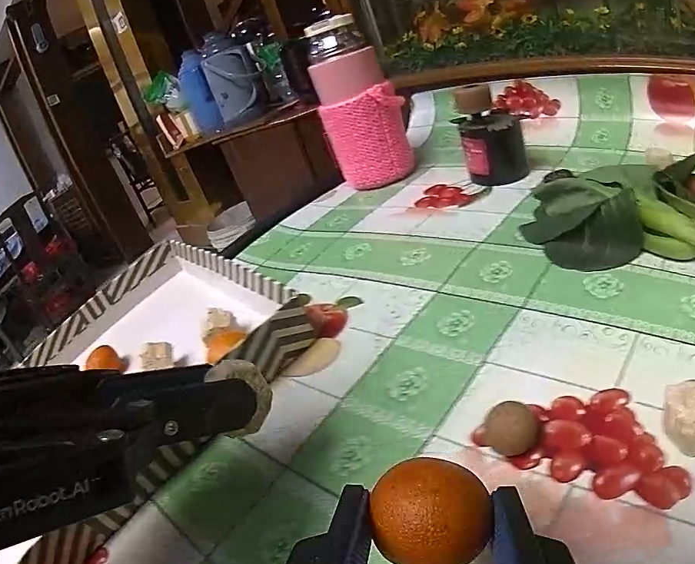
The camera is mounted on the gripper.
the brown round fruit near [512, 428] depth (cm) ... 16.5
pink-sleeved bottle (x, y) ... [364, 114]
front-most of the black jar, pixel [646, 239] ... pixel [646, 239]
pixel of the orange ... [430, 515]
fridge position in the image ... Can't see any fridge.
